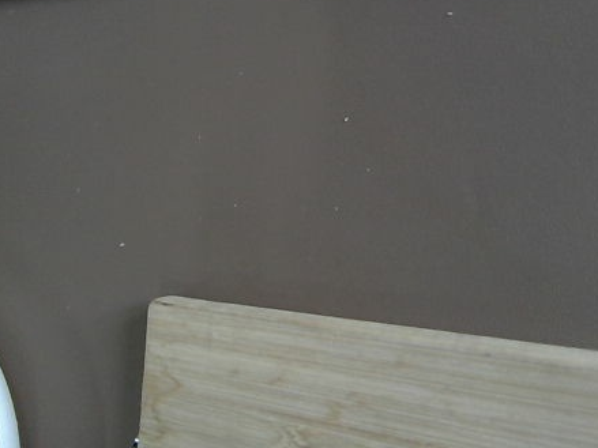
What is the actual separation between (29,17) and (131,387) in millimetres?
204

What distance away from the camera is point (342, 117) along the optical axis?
0.874 ft

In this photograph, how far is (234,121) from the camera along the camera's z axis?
28.5 cm

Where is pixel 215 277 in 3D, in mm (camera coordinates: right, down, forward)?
(-38, 24, 287)

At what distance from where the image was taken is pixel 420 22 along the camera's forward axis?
255 mm

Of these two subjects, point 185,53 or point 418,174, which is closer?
point 418,174

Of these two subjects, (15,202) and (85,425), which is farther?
(15,202)

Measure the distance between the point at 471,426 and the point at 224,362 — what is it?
0.328 feet

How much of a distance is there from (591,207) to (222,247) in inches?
5.97

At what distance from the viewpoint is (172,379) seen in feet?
0.90

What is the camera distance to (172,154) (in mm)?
297

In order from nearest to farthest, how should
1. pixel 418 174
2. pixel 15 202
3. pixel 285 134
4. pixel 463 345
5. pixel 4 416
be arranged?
1. pixel 463 345
2. pixel 418 174
3. pixel 285 134
4. pixel 4 416
5. pixel 15 202

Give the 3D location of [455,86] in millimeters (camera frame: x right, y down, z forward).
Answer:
(62, -55, 249)

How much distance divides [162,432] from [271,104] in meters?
0.15

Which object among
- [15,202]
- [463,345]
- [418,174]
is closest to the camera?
[463,345]

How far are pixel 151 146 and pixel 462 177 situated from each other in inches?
5.78

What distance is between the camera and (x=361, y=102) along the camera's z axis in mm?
263

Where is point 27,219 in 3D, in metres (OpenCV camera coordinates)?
(-0.143, -0.002, 0.330)

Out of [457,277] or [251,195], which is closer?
[457,277]

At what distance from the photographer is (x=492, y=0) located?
0.24 m

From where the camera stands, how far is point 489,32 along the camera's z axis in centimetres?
24.5

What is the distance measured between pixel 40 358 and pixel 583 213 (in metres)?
0.26

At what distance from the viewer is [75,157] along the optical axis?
31.9 cm
